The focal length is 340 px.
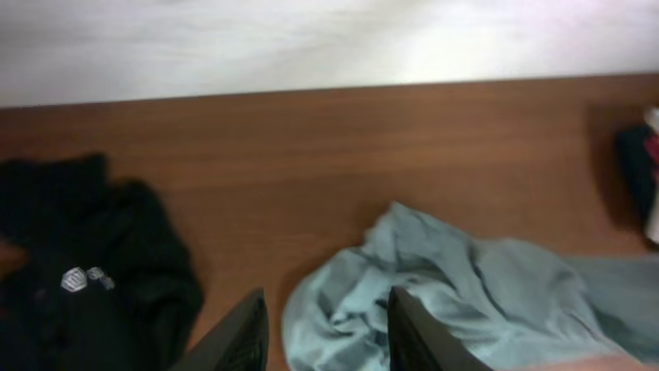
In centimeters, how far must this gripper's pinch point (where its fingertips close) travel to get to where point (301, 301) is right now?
32.5

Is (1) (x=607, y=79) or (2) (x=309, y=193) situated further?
(1) (x=607, y=79)

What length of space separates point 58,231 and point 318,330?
0.306 m

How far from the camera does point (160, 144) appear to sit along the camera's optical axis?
19.10 inches

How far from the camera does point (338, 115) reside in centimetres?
52.3

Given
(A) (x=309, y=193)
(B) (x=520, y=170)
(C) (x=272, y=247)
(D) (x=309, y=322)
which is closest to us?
(D) (x=309, y=322)

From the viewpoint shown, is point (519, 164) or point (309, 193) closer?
point (309, 193)

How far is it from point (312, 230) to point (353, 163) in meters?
0.118

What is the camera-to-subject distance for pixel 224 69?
1.547 feet

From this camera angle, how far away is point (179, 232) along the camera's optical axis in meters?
0.442

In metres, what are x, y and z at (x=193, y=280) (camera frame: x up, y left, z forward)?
(-0.115, 0.168, 0.407)

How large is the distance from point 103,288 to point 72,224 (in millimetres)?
83

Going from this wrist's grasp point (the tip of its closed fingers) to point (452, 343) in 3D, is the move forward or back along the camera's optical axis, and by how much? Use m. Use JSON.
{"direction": "back", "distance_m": 0.032}

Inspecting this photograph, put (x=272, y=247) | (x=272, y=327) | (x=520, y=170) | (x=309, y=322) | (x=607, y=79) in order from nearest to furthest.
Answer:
(x=309, y=322) < (x=272, y=327) < (x=272, y=247) < (x=520, y=170) < (x=607, y=79)

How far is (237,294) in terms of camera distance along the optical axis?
420 millimetres

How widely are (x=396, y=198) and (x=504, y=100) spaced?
265 mm

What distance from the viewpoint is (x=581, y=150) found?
533mm

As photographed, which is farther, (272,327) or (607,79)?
(607,79)

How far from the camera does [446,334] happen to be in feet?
0.218

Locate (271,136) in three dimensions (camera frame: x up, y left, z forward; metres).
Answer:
(0.075, 0.089, 0.503)

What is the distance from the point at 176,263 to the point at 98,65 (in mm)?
281

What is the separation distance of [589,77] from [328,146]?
1.609 ft

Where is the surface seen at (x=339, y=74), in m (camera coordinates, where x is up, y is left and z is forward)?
(0.171, -0.014, 0.512)

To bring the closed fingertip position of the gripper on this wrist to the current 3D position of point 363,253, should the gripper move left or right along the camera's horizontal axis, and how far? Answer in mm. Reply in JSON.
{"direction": "right", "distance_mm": 45}

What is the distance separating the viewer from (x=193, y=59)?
1.462 feet

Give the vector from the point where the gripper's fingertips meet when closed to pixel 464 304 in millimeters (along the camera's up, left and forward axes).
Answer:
(-104, -158, 294)

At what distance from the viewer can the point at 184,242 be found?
438mm
